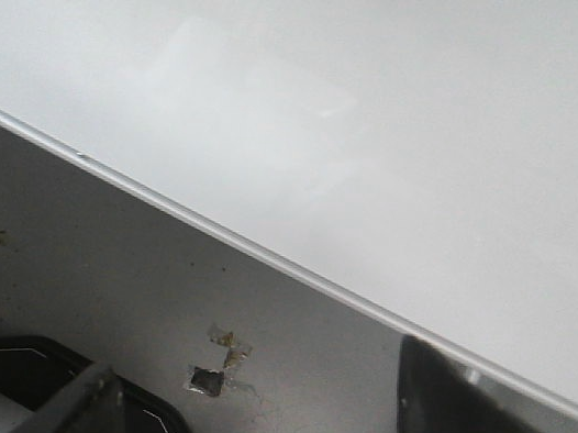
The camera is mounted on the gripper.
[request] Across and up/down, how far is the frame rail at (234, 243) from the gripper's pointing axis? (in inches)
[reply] left 0.9 in / down 3.5 in
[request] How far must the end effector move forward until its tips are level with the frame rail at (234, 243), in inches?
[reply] 13.8 in
